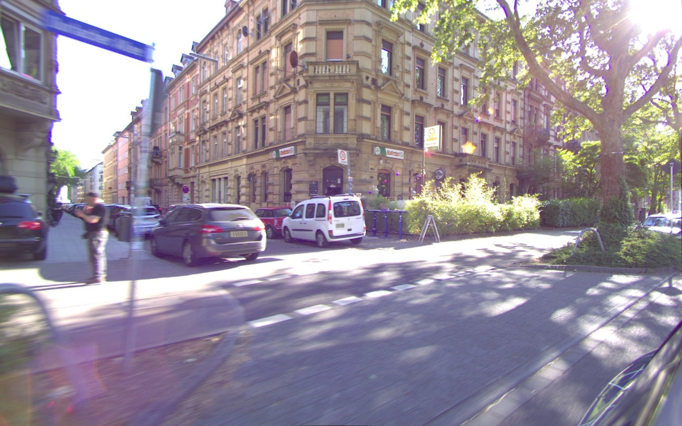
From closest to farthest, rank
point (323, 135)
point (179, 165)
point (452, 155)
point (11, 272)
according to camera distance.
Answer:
point (11, 272) < point (323, 135) < point (452, 155) < point (179, 165)

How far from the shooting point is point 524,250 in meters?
11.6

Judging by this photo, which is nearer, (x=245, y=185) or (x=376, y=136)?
(x=376, y=136)

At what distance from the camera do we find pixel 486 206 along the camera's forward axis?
17169mm

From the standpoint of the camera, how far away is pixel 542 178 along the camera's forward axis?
35.3 m

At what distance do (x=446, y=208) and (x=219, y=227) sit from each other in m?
10.8

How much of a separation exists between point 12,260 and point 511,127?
1352 inches

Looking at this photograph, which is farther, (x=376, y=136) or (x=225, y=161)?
(x=225, y=161)

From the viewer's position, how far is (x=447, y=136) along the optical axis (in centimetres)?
2570

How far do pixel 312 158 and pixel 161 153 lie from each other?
115 feet

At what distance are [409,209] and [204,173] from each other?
24561 millimetres

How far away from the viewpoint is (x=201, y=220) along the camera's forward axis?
7965 millimetres

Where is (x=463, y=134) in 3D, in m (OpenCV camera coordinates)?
(9.82, -5.53, 27.29)

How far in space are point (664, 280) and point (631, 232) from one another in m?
3.03

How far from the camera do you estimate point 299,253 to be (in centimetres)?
1010

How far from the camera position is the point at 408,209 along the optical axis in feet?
48.7

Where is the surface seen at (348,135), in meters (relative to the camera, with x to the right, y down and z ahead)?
(0.64, -3.82, 19.07)

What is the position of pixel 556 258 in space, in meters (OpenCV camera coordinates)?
(5.70, 1.23, 9.12)

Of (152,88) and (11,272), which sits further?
(11,272)

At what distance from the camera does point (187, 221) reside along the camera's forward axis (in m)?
8.54

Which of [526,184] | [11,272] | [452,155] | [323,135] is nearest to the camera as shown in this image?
[11,272]

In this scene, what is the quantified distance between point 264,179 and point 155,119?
22.2m

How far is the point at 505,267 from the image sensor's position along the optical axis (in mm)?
8336
